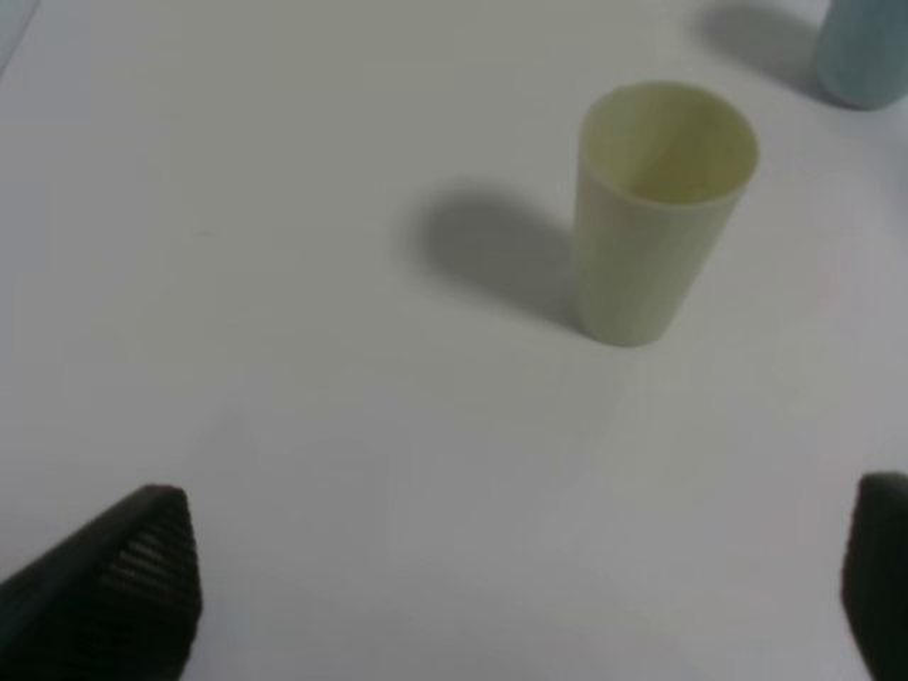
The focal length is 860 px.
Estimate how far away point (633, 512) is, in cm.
32.5
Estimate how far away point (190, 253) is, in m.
0.398
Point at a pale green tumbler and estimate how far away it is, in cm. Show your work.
Location: (670, 152)
Edge pixels: (578, 311), (700, 90)
Size in the image = sqrt((700 - 578)**2 + (311 - 90)**2) = 252 px
Real size ~ 10.3 cm
Distance = focal length * real size / size in the image = 860 * 10.3 / 252 = 35.2 cm
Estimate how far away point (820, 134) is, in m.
0.472
